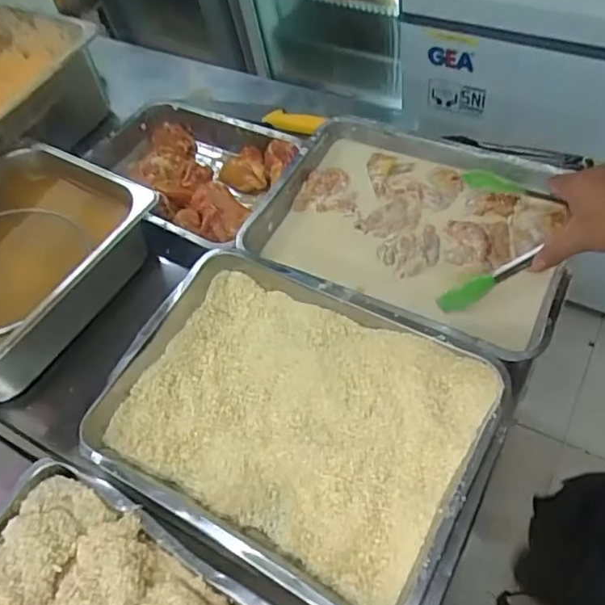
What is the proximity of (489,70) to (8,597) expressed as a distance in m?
1.15

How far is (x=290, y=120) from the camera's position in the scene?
86.5 centimetres

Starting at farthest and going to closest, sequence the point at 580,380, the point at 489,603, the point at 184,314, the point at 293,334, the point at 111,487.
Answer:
the point at 580,380
the point at 489,603
the point at 184,314
the point at 293,334
the point at 111,487

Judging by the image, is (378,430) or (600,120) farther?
(600,120)

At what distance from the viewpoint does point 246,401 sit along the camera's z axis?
2.091ft

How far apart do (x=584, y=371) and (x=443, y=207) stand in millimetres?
1070

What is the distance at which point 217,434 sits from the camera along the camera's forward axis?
0.61 meters

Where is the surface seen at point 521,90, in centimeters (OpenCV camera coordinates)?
(45.1, -43.7, 114.3)

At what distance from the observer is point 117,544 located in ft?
1.69

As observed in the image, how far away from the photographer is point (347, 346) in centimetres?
62.6

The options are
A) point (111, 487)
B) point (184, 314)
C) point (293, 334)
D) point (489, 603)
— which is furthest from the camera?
point (489, 603)

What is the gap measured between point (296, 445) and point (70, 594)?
232mm

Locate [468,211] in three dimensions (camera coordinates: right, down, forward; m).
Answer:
(0.216, -0.118, 0.728)

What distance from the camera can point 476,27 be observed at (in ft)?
3.49

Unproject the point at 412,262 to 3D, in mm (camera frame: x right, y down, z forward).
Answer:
(134, -49, 689)

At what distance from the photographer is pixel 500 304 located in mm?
642

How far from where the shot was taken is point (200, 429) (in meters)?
0.62

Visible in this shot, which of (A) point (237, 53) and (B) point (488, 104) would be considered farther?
(A) point (237, 53)

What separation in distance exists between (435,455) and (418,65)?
923 millimetres

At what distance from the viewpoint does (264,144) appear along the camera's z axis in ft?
2.62

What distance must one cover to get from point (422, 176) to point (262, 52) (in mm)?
1021

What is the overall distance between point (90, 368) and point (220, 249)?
0.724 feet

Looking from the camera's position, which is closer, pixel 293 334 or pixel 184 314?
pixel 293 334
